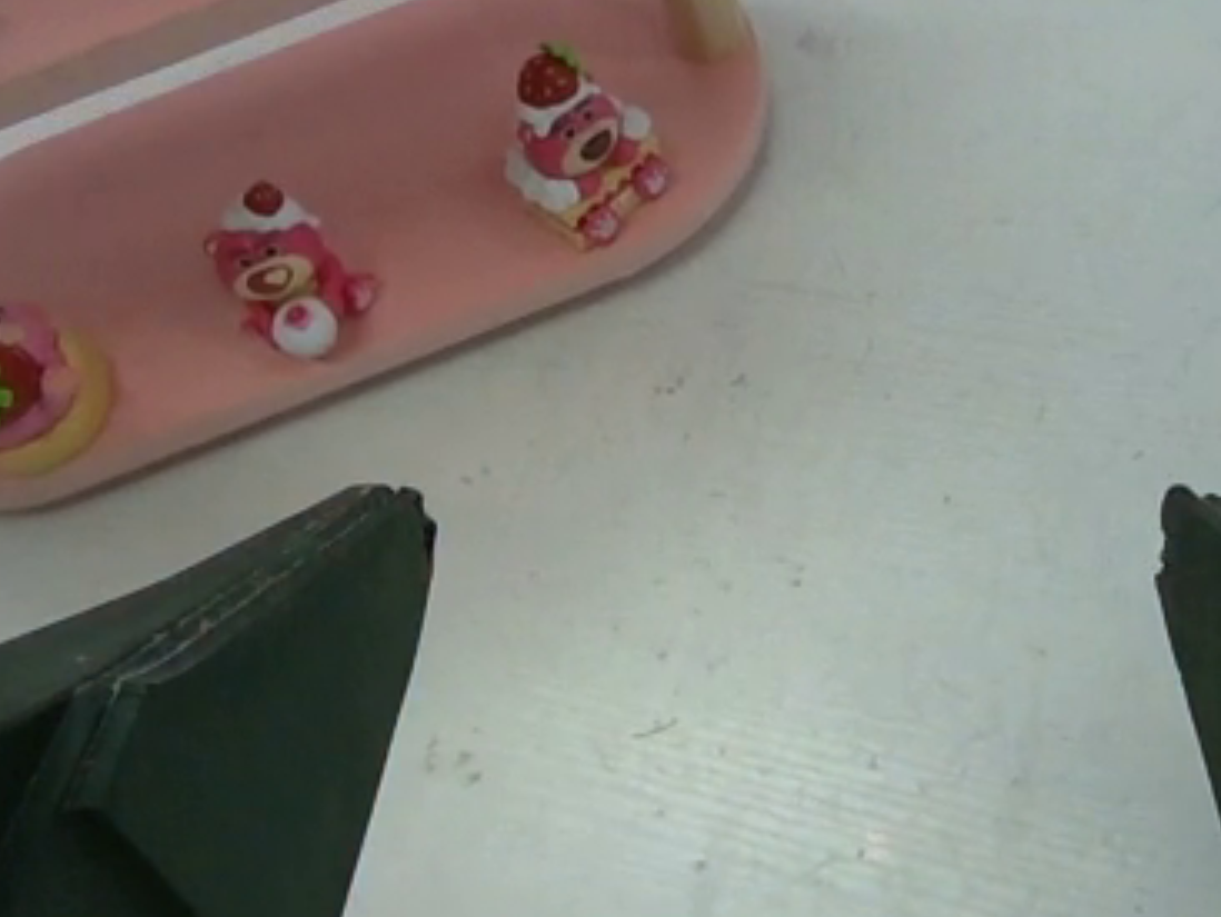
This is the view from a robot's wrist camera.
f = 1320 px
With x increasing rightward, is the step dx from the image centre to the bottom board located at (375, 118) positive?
No
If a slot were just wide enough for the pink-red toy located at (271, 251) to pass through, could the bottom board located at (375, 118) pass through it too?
No
